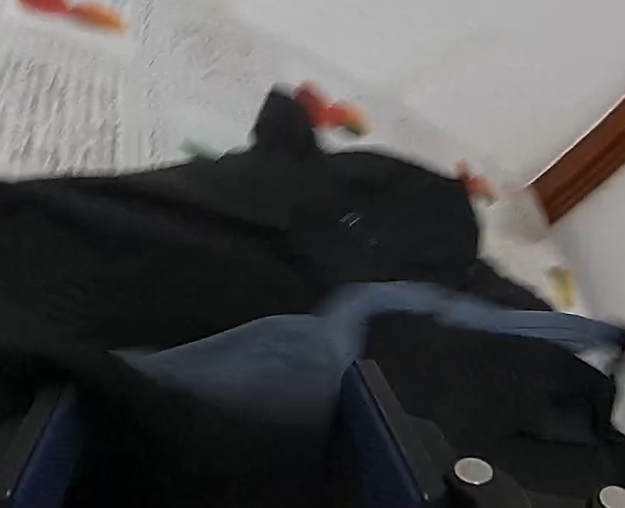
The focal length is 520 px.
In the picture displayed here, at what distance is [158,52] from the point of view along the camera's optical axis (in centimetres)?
33.2

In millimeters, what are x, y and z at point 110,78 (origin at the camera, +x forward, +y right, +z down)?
(285, -120, -107)

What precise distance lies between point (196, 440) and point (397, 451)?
0.150 ft

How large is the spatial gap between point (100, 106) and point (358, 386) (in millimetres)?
232

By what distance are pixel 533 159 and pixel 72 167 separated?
74.0cm

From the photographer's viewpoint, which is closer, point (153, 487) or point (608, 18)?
point (153, 487)

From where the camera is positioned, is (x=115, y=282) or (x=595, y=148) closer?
(x=115, y=282)

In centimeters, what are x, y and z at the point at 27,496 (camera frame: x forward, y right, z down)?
(6.6, -4.3, 3.9)

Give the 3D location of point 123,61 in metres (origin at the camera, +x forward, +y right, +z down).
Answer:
(0.303, -0.119, -0.125)

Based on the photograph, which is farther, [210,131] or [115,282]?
[210,131]

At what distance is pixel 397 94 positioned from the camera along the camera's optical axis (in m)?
0.598

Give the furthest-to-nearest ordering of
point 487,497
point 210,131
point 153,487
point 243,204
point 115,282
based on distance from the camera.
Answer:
point 210,131
point 243,204
point 115,282
point 153,487
point 487,497

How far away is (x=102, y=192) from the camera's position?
0.211m

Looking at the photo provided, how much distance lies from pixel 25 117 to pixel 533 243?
619 mm

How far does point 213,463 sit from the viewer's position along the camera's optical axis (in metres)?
0.109

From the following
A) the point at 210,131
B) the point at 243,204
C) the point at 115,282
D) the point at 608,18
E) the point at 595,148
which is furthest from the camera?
the point at 595,148

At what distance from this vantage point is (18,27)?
0.256m

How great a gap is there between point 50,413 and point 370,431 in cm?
6.3

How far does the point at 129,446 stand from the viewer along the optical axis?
105mm

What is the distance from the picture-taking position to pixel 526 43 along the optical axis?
579 millimetres

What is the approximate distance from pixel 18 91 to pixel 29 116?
0.061ft

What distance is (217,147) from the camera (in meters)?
0.315

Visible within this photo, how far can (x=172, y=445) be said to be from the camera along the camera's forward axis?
0.107 meters
